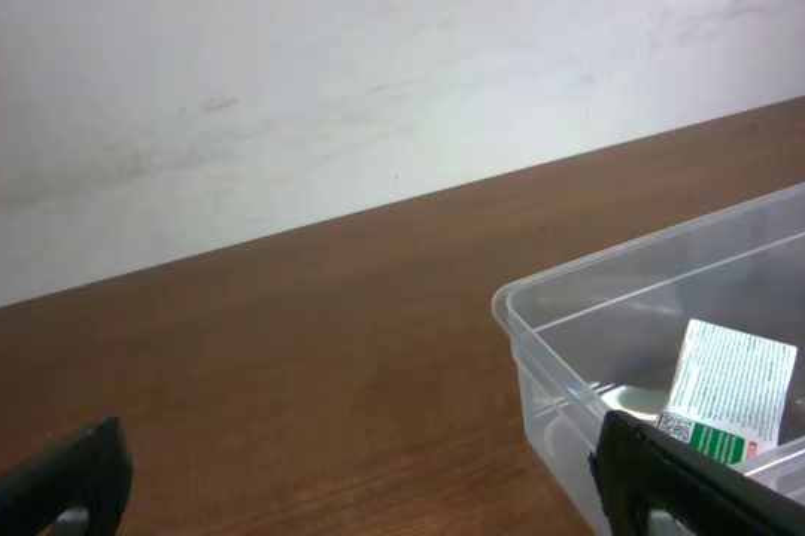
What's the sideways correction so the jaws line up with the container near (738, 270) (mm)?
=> It comes to 232 mm to the right.
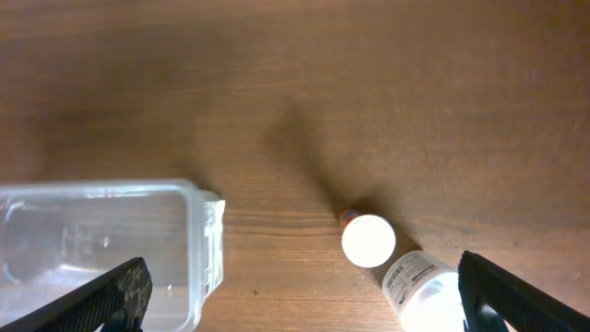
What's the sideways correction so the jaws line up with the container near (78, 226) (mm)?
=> It comes to 270 mm to the left.
